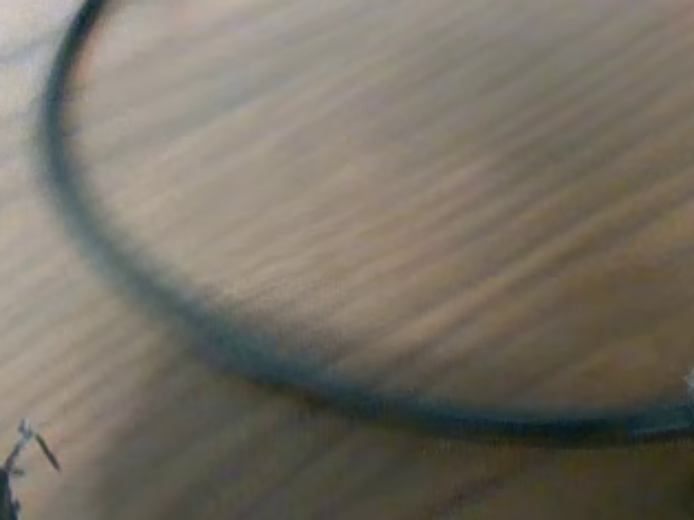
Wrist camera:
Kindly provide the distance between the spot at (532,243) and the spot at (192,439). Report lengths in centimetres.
around 6.8 centimetres

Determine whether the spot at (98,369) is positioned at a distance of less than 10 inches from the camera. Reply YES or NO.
YES

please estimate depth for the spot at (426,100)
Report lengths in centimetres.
around 14.6 centimetres

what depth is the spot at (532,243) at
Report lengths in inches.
around 4.9 inches

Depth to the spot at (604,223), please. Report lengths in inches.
around 4.8 inches

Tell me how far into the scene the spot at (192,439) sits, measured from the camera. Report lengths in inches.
around 4.9 inches

